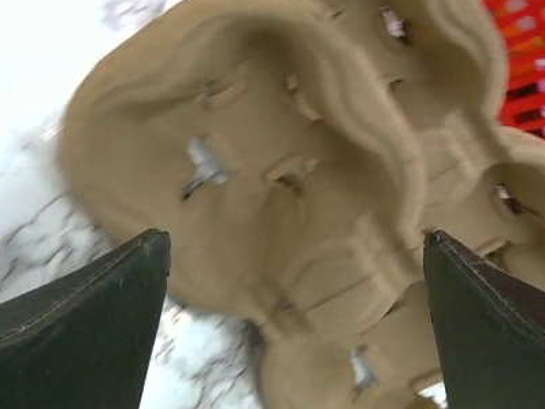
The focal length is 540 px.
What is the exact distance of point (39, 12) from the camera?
192mm

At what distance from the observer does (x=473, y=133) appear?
21.9 centimetres

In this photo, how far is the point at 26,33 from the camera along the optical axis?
188 mm

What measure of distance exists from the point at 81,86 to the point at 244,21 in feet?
0.17

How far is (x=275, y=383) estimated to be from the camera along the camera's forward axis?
210 mm

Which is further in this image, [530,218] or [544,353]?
[530,218]

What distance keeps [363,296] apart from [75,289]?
0.364 feet

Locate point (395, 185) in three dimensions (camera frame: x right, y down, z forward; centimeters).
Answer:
(4.0, -0.6, 17.2)

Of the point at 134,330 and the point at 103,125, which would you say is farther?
the point at 103,125

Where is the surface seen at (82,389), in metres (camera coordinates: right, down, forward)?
(-0.034, 0.033, 0.101)

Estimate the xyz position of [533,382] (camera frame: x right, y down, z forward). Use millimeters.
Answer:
(37, 25, 74)

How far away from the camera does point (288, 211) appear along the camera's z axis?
0.20 meters

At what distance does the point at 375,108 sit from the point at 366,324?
0.08 metres

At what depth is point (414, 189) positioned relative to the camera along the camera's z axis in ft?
0.56

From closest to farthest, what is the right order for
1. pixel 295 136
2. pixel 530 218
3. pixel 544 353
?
pixel 544 353, pixel 295 136, pixel 530 218

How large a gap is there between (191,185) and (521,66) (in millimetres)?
268

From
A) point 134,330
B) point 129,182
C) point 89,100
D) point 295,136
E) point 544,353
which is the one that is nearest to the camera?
point 544,353

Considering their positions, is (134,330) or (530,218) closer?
(134,330)

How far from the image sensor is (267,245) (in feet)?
0.67

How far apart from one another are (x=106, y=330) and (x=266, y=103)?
11.5 centimetres

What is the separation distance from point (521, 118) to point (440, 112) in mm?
188

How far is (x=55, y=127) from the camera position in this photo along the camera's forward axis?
0.19 metres

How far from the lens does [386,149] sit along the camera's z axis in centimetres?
16.6
